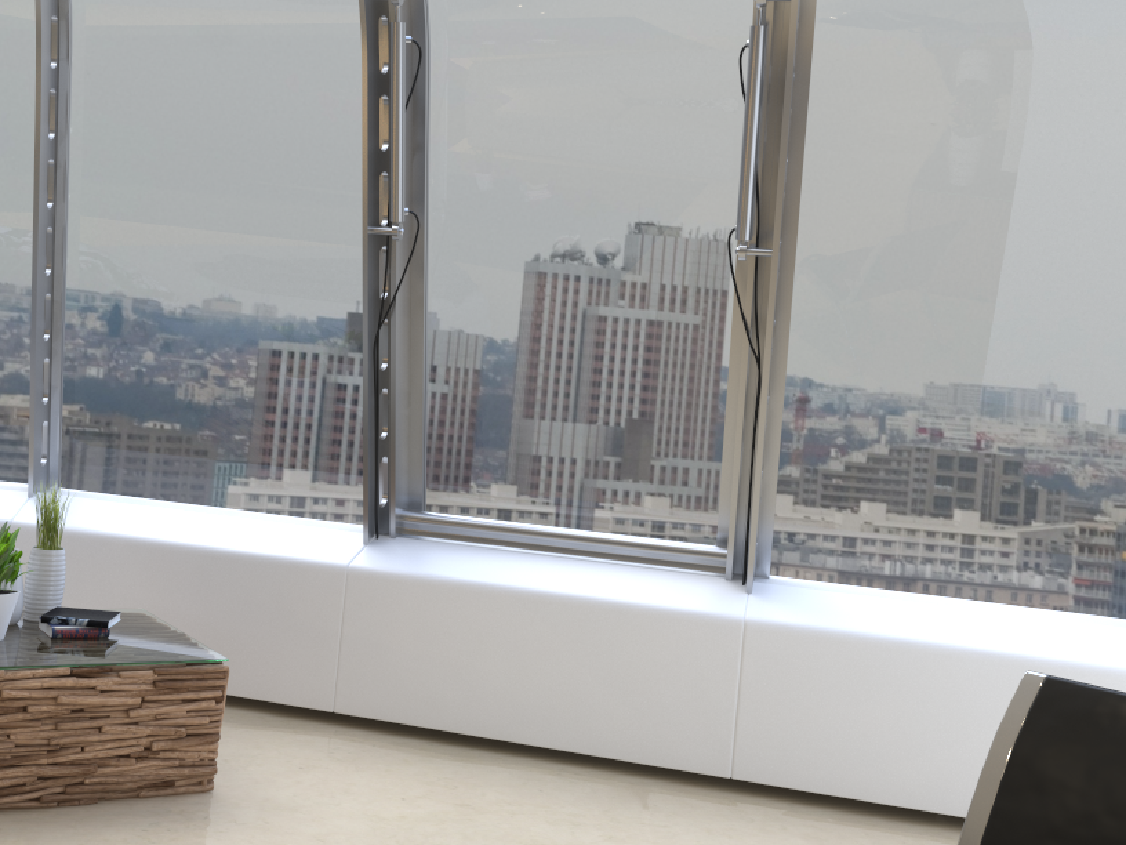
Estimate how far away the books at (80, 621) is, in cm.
409.0
